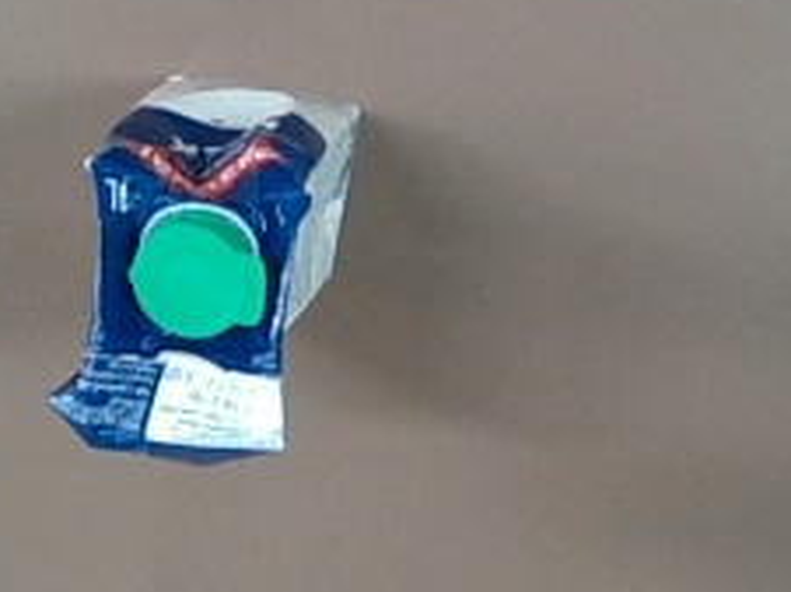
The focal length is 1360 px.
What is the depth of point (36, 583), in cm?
57.8
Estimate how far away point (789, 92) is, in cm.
50.5
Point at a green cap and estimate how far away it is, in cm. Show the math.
Position in the image: (197, 271)
Opposite edges: (197, 204), (197, 338)
Size in pixels = 338 − 204 = 134 px
Actual size ≈ 3.3 cm
Distance = focal length × actual size ÷ size in pixels = 1360 × 3.3 ÷ 134 = 33.5 cm
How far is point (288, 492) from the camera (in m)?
0.56
